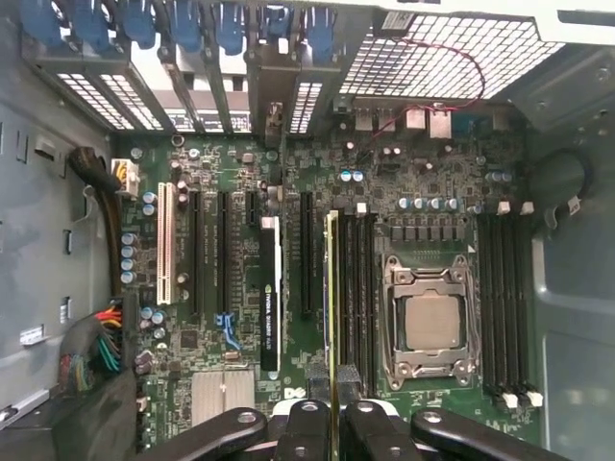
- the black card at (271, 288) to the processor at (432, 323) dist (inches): 5.6
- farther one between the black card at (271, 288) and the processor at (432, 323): processor
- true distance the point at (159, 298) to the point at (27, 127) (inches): 5.1
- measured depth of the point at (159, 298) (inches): 10.3
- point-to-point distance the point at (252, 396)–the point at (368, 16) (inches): 9.6
